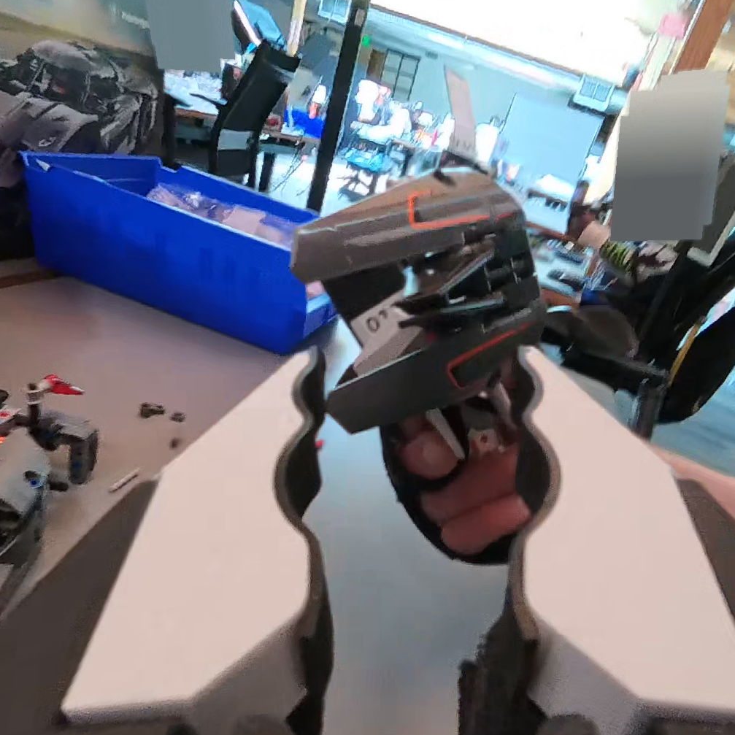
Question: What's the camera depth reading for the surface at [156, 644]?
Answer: about 6.8 centimetres

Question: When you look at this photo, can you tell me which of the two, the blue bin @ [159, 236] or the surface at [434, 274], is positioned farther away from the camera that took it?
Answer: the blue bin @ [159, 236]

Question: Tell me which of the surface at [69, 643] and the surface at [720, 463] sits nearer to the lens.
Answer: the surface at [69, 643]

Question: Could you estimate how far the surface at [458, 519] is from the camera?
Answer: about 25.4 centimetres

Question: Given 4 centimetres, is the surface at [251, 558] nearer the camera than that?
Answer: nope

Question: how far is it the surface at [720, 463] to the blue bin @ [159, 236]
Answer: about 292.4 centimetres

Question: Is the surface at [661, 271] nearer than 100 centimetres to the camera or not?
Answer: nope

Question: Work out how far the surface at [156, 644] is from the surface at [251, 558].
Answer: about 1.5 centimetres

